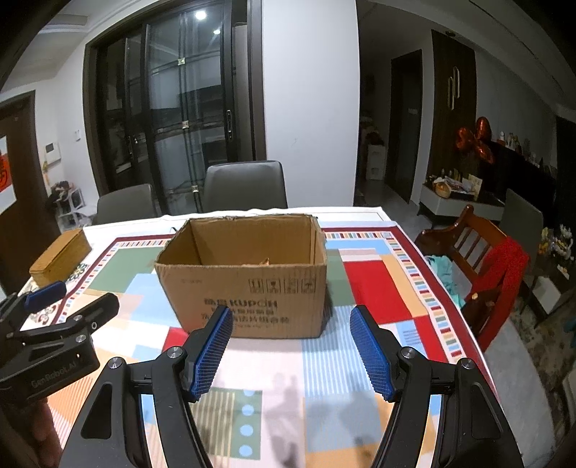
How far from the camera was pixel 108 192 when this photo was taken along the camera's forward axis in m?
1.494

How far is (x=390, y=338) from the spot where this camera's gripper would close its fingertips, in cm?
6.1

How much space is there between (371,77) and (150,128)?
346.9 centimetres

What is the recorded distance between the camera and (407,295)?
15.90 inches

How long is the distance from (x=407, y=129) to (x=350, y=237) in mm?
2806

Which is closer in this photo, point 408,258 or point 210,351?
point 210,351

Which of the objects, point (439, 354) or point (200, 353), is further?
point (439, 354)

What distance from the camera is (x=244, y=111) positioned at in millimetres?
1243

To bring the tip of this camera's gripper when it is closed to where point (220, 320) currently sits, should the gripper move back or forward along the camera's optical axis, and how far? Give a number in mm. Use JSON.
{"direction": "back", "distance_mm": 28}

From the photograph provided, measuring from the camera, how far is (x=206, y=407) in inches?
9.27

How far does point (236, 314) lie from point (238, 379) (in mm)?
102

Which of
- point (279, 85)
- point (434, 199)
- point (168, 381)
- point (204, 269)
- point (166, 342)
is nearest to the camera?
point (168, 381)

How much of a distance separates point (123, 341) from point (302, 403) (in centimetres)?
34.2

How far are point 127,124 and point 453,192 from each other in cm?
310.8

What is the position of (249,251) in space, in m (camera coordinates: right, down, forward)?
(-0.078, 0.007, 0.413)

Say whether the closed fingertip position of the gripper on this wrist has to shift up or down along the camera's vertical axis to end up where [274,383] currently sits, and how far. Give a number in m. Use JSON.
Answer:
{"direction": "down", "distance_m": 0.157}

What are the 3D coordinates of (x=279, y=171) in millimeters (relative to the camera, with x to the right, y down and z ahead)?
(-54, -341, 948)

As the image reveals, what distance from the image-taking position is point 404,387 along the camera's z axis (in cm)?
5.9

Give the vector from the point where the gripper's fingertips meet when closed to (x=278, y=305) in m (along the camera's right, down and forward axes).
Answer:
(-0.018, 0.040, 0.159)

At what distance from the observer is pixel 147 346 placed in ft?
1.012

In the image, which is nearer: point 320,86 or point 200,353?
point 200,353

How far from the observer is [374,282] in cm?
44.4

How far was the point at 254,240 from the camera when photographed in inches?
15.76

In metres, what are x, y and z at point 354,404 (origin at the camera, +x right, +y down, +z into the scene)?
(0.087, 0.215, 0.241)

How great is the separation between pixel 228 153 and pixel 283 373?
146.0cm

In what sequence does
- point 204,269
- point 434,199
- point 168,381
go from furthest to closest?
point 434,199 → point 204,269 → point 168,381

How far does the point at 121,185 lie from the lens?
1646 mm
